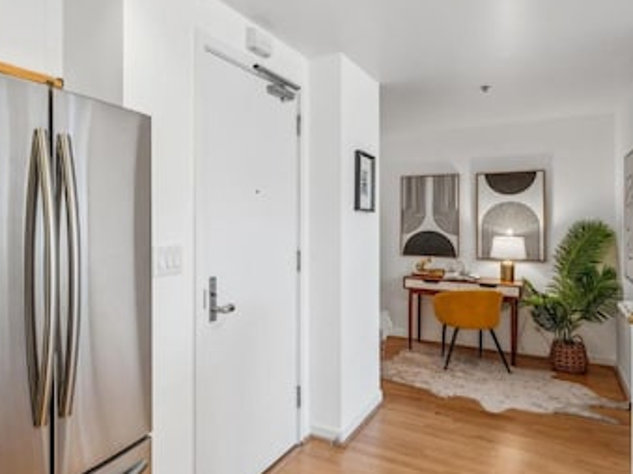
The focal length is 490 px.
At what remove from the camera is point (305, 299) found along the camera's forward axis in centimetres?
305

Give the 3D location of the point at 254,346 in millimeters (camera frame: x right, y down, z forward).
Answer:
(-334, 556, 2493)

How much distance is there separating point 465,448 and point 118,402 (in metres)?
2.37

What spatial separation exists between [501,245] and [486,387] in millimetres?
1605

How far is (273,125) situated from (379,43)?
79 centimetres

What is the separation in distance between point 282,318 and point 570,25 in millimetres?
2144

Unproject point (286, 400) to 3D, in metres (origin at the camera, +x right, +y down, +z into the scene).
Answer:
(-0.20, 0.94, 2.84)

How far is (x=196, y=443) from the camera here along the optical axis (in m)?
2.02

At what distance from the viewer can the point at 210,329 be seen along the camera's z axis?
2.11 meters

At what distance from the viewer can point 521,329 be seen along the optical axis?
5.29 metres

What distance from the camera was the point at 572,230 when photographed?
195 inches

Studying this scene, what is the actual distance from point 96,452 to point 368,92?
2.91 m

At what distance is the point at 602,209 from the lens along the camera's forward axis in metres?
5.00

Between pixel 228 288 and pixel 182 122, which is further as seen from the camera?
pixel 228 288

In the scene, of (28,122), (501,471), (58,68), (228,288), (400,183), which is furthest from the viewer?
(400,183)

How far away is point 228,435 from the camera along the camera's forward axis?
2.27 metres

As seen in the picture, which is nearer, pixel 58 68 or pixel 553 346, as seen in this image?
pixel 58 68

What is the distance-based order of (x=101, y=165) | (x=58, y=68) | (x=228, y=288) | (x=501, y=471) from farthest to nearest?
(x=501, y=471) → (x=228, y=288) → (x=58, y=68) → (x=101, y=165)

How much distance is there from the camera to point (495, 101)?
4.40 meters

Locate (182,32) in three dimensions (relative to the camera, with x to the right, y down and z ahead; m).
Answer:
(-0.56, -0.84, 1.91)

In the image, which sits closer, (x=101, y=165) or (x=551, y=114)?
(x=101, y=165)

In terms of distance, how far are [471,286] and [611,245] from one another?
1.21m

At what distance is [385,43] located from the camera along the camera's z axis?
285 cm
